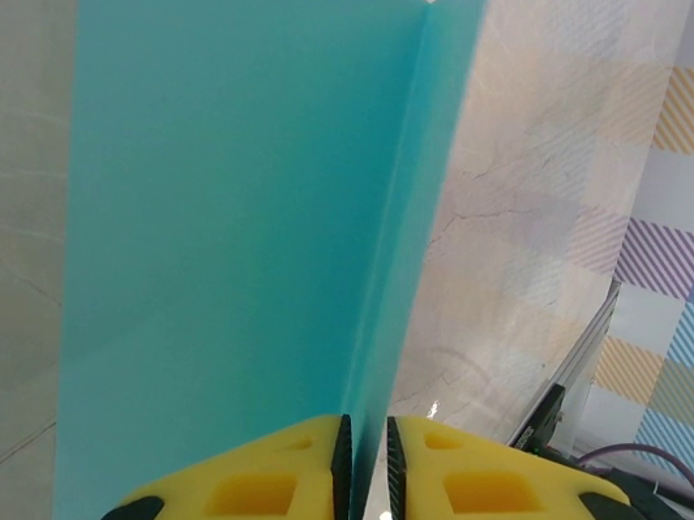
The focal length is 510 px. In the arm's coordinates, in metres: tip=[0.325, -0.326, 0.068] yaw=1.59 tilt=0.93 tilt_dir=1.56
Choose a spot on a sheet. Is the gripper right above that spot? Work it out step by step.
Sheet: at (241, 193)
Where the gripper would land: (200, 341)
Gap right in the image ~ 0.017 m
Gap up in the image ~ 0.032 m
Image right, in the arm's axes = (cos(yaw), sin(yaw)) = (cos(1.59), sin(1.59)) = (-0.019, 1.000)
Image up, in the arm's axes = (-sin(yaw), cos(yaw)) = (-1.000, -0.019)
Move = gap right * image right + gap up * image up = 0.017 * (-0.019, 1.000) + 0.032 * (-1.000, -0.019) = (-0.032, 0.016) m
New position = tip + move = (0.325, -0.326) + (-0.032, 0.016) = (0.293, -0.310) m
Length of the move = sqrt((-0.032)**2 + 0.016**2) = 0.036 m
Lined up (within 0.02 m)? 0.036 >= 0.02, so no
